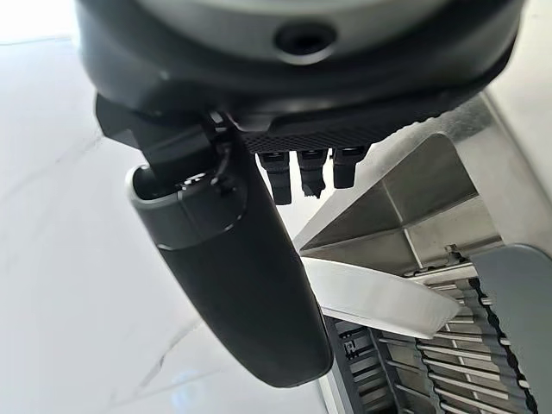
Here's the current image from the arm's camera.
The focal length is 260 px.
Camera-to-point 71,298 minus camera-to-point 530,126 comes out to 0.409 metres.
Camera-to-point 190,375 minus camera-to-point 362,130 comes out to 0.408 metres.
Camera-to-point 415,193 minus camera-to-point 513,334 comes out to 0.124 metres.
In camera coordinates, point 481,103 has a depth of 0.106 metres.
